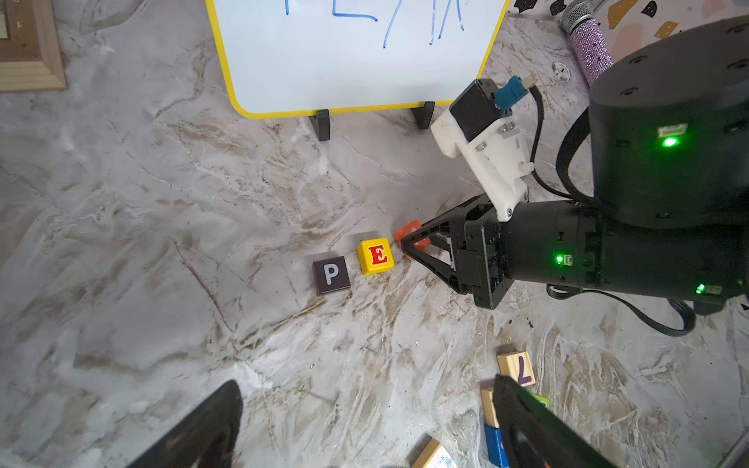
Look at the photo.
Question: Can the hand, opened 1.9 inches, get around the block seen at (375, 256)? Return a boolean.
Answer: true

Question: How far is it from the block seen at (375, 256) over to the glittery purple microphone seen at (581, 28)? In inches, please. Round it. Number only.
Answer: 24

